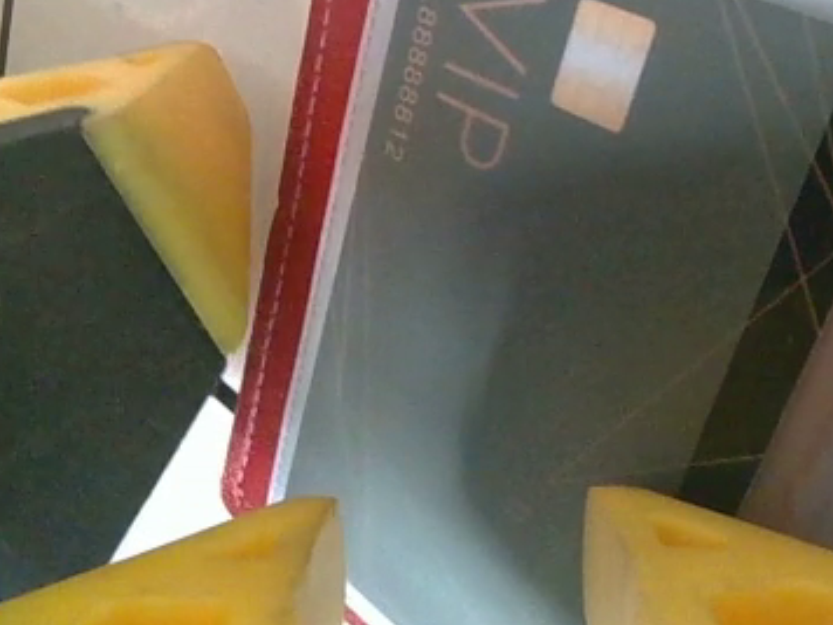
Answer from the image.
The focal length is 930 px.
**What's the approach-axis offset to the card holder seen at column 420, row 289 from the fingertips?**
Around 0.026 m.

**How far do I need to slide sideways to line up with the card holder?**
Left by 0.005 m.

